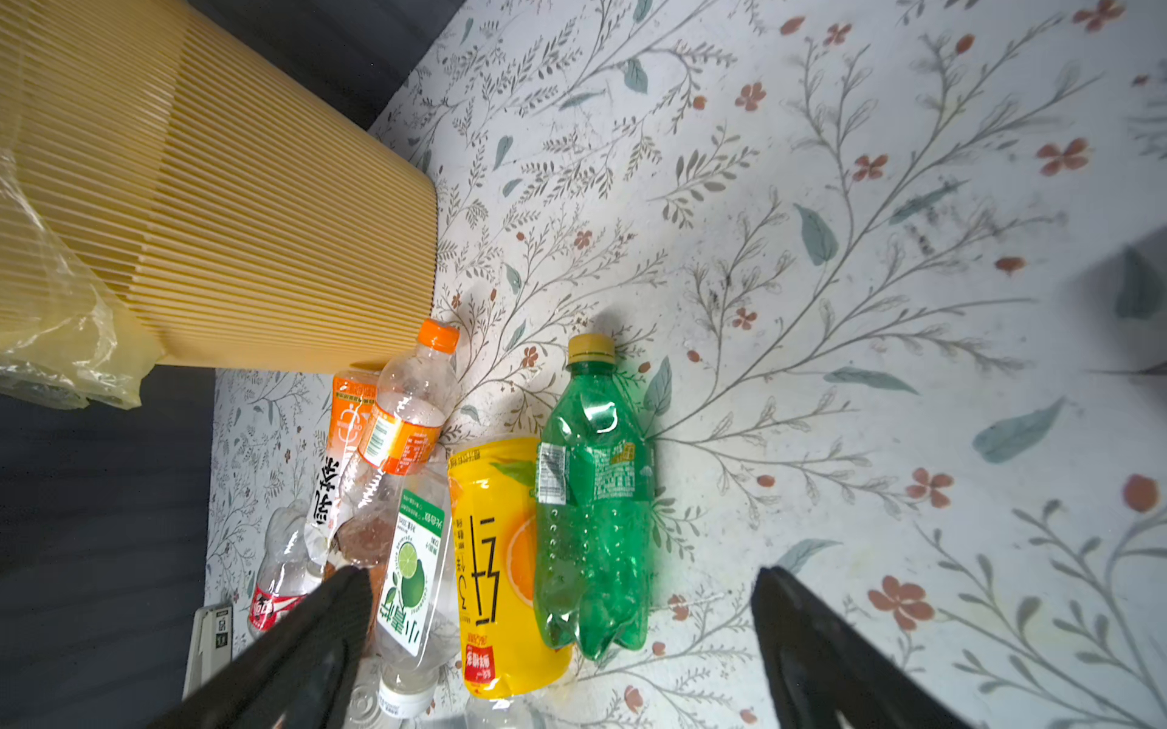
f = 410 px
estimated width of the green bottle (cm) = 6
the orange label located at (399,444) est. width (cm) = 5
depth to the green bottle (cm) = 23
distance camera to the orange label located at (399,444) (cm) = 31
